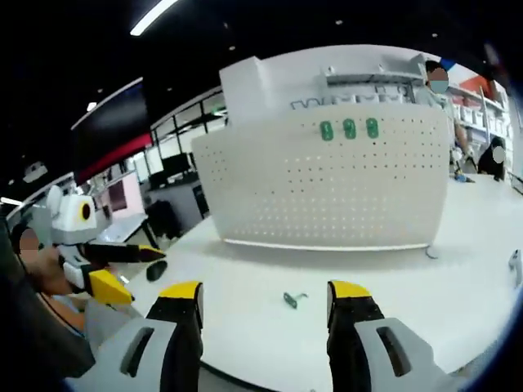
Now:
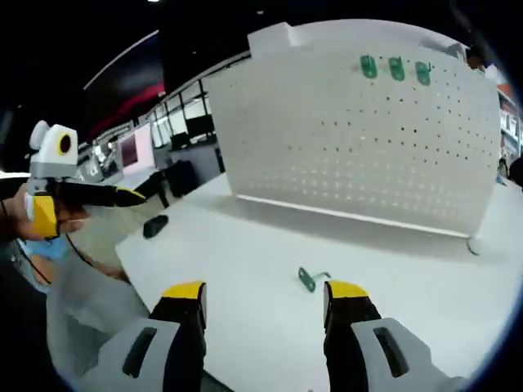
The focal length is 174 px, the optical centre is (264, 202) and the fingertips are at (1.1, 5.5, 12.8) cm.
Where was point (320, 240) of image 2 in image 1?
[299, 270]
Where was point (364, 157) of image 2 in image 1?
[331, 202]
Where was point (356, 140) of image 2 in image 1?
[321, 188]
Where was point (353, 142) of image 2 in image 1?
[319, 190]
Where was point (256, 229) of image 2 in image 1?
[243, 267]
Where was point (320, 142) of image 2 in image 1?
[292, 193]
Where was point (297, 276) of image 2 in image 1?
[283, 299]
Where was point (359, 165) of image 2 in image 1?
[327, 209]
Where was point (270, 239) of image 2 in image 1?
[257, 275]
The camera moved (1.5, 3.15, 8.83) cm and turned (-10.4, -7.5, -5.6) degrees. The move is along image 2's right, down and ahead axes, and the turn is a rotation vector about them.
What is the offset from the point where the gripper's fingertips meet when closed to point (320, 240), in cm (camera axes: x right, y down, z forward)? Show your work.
Same point in image 1: (299, 270)
Lens distortion: small
With the camera's turn undone = (299, 270) rotated by (10.4, 7.5, 5.6) degrees = (316, 241)
Shift in x = 316 - 320 = -4 px, too small to triangulate
Depth by eye: about 31.5 cm
Right of the camera: about 10.7 cm
Down from the camera: about 7.2 cm
From the fingertips = (right, down, depth) - fingertips = (10.7, 7.2, 31.5) - (1.1, 5.5, 12.8) = (9.6, 1.7, 18.7) cm
Between the fingers? no
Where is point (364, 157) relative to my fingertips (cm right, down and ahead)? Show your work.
Same point in image 1: (331, 202)
Lens distortion: too large to triangulate
Depth by eye: about 27.5 cm
Right of the camera: about 18.5 cm
Down from the camera: about -8.4 cm
From the fingertips = (right, down, depth) - fingertips = (18.5, -8.4, 27.5) - (1.1, 5.5, 12.8) = (17.4, -13.9, 14.7) cm
Between the fingers? no
